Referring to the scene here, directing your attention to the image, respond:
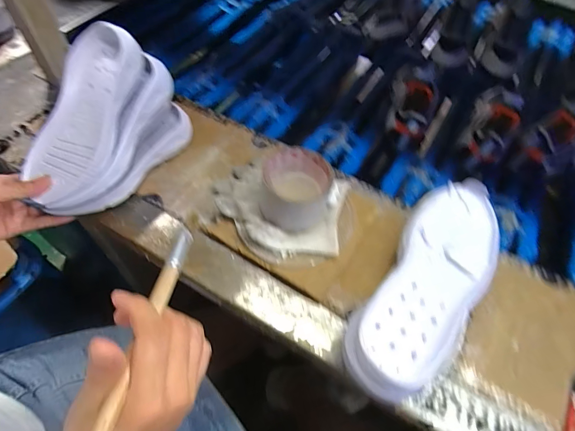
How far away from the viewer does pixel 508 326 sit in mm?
386

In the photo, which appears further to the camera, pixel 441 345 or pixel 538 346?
pixel 538 346

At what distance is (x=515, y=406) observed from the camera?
349 millimetres

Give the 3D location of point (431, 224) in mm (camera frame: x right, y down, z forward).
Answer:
(161, 10, 394)

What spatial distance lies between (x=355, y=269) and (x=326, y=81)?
1.466ft

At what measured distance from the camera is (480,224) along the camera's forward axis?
392mm

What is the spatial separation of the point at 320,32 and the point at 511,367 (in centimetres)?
70.2

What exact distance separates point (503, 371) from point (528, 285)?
11.1 cm

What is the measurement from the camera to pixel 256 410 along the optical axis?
81.2 centimetres

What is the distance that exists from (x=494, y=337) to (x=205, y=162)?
41.4cm

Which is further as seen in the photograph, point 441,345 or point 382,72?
point 382,72

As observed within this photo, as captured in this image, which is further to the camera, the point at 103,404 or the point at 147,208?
the point at 147,208

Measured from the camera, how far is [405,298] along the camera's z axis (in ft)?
1.116

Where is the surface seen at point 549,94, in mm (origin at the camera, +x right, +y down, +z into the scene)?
(515, -237, 690)

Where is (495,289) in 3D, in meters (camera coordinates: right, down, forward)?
(0.239, 0.085, 0.402)

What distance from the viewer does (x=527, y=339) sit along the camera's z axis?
0.381m

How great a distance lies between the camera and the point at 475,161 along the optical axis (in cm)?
55.0

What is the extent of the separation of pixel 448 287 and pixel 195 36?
2.350 ft

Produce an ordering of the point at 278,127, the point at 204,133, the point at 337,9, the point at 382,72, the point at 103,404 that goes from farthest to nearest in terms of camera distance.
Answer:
1. the point at 337,9
2. the point at 382,72
3. the point at 278,127
4. the point at 204,133
5. the point at 103,404

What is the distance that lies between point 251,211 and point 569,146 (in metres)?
0.502

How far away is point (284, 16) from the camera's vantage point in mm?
793

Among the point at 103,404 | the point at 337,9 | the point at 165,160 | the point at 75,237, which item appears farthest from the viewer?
the point at 75,237

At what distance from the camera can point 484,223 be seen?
391mm
